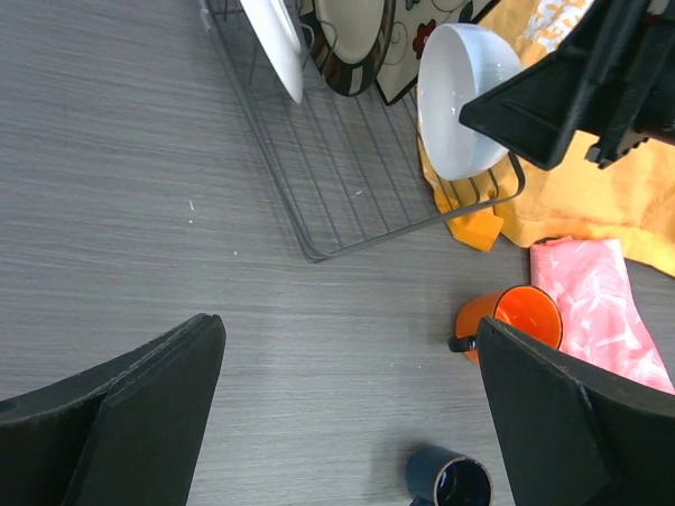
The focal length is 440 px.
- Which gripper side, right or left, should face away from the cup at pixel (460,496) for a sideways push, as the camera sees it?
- Left.
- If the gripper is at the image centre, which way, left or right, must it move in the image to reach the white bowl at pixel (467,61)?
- Right.
